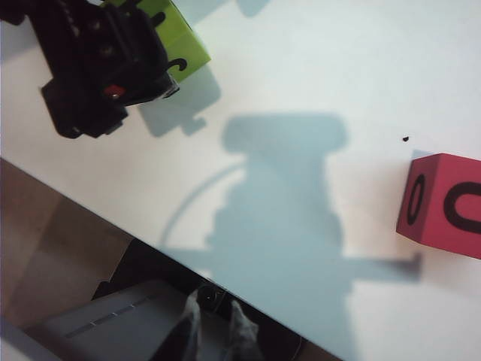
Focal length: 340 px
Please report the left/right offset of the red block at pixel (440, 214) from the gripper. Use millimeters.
Probably 110 mm to the right.
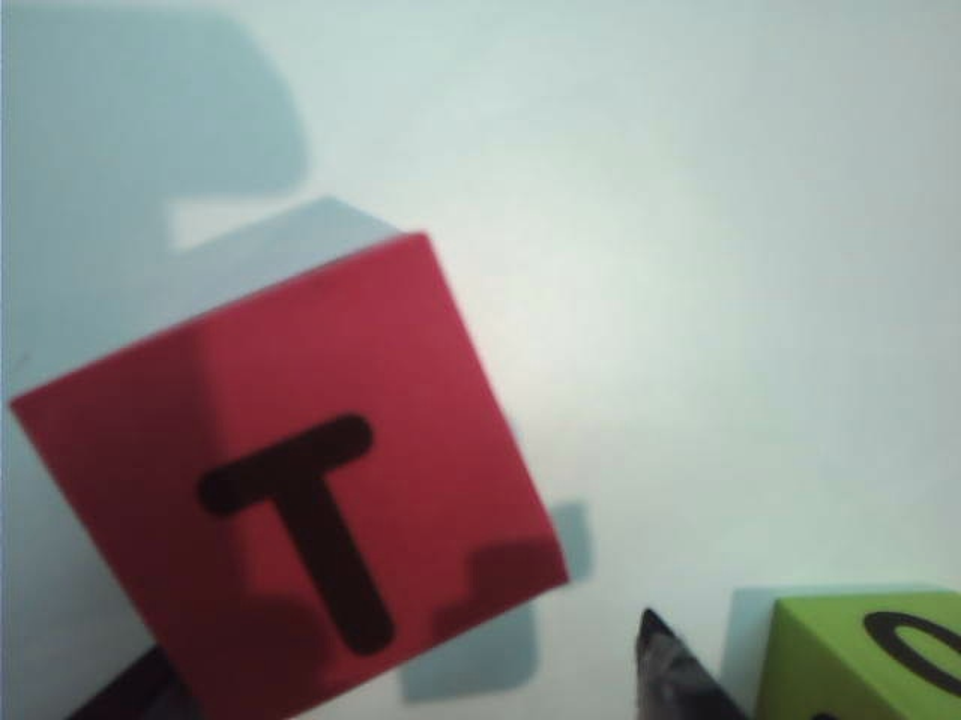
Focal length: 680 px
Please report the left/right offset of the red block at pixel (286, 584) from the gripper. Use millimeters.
Probably 16 mm to the left.
